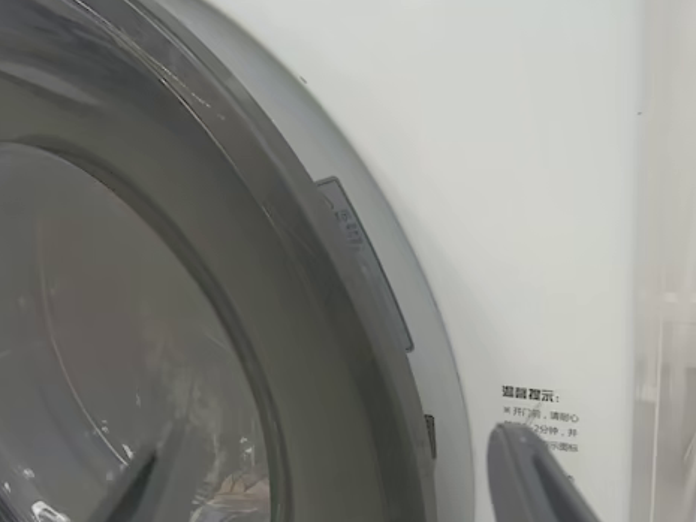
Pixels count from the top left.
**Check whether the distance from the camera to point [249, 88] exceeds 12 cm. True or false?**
true

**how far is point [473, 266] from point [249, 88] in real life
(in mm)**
approximately 103 mm

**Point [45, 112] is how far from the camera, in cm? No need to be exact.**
approximately 32 cm

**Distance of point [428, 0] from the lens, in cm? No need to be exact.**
approximately 26 cm

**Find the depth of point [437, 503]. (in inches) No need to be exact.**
approximately 11 in

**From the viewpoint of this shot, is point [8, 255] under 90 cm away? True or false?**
true

